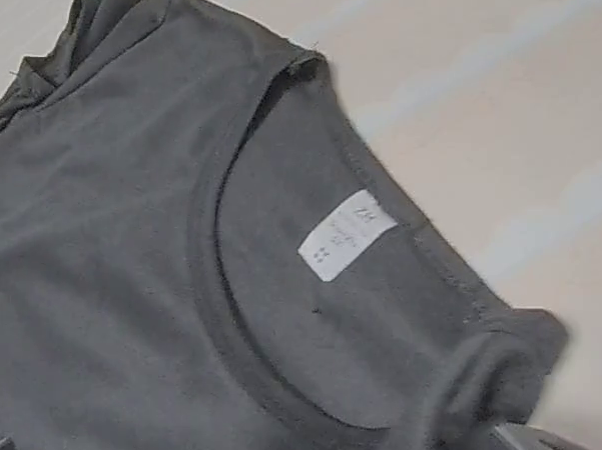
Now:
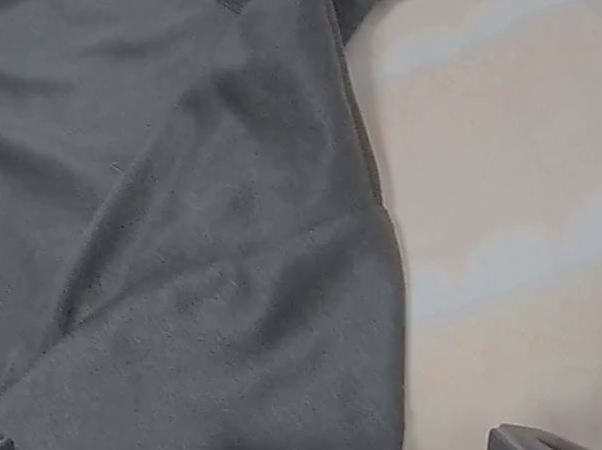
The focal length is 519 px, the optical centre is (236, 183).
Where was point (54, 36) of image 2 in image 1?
[31, 375]
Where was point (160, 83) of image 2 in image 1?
out of view
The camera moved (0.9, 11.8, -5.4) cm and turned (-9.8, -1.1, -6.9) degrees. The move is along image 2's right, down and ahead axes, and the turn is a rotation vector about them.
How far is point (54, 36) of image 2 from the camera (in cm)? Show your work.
Same point in image 1: (31, 375)
Lens distortion: too large to triangulate
Estimated depth ≈ 27.7 cm
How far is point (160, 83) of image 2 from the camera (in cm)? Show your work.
Same point in image 1: out of view, so can't triangulate
Estimated depth ≈ 21.2 cm
